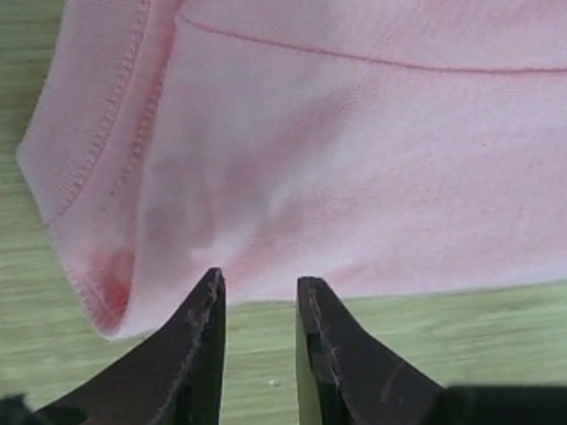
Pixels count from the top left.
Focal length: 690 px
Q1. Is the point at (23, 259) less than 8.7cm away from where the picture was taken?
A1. no

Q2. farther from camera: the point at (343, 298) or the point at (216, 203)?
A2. point at (343, 298)

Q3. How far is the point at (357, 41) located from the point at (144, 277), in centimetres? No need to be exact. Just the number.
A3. 8

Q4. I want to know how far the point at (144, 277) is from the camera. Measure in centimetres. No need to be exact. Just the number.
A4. 17

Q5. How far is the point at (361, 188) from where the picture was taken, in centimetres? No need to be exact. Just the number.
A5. 16

